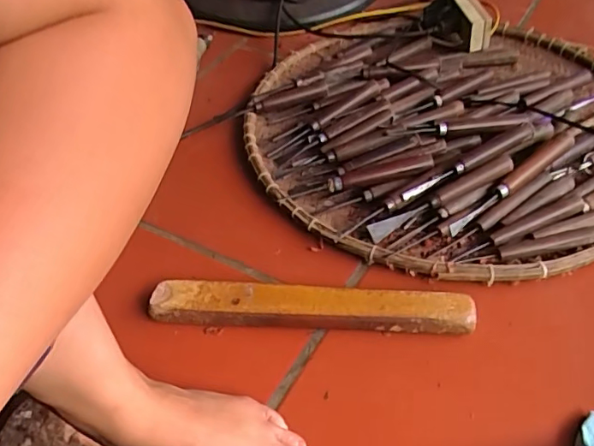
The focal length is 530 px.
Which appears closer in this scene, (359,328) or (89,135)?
(89,135)

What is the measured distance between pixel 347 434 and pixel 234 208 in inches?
12.06

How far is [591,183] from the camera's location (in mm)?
599

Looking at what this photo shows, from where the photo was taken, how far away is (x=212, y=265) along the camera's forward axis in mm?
573

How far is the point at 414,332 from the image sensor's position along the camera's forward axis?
1.607 ft

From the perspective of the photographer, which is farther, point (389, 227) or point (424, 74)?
point (424, 74)

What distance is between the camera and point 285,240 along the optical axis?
0.59 m

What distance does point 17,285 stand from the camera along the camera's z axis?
16.4 centimetres

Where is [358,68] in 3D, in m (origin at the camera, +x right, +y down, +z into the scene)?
(0.091, -0.230, 0.795)

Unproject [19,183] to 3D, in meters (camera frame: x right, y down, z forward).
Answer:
(-0.089, -0.013, 0.170)

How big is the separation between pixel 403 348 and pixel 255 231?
0.710 feet

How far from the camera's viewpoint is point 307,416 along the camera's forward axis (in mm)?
445

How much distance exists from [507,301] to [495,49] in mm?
471

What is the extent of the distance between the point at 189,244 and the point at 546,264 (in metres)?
0.38

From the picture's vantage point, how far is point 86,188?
18.7 centimetres

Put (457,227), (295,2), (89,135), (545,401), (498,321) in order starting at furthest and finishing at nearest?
(295,2) → (457,227) → (498,321) → (545,401) → (89,135)

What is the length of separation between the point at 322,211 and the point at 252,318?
17.2cm

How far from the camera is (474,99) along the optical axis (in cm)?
72.4

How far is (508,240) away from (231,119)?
0.40 m

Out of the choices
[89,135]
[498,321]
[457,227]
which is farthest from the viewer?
[457,227]

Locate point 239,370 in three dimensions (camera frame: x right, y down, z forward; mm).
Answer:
(-59, 151, 533)

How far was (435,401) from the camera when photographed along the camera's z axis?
1.465ft

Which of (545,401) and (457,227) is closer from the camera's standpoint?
(545,401)
